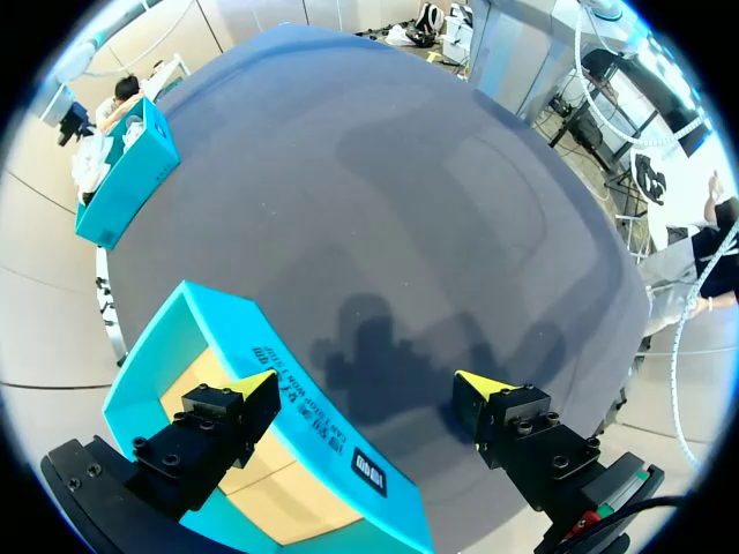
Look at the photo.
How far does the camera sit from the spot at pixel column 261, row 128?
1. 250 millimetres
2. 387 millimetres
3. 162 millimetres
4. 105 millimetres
2
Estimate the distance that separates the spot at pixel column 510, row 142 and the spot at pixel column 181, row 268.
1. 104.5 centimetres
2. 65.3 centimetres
2
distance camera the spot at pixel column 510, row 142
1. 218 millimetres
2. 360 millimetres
2
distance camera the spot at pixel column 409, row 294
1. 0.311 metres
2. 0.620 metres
1
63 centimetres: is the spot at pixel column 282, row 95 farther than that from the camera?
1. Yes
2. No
2
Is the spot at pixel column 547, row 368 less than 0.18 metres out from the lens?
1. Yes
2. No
2
